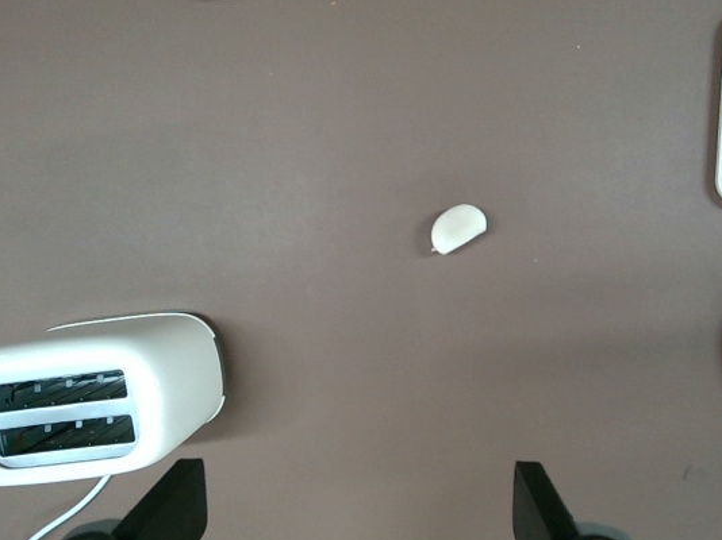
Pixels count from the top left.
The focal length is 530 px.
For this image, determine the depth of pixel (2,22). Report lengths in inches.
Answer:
roughly 24.6 in
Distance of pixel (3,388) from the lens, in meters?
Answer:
roughly 0.490 m
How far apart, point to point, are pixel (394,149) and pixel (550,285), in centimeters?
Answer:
roughly 23.8 cm
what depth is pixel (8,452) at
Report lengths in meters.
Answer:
roughly 0.490 m
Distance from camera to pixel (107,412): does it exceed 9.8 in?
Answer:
yes
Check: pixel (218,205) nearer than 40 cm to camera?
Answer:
no
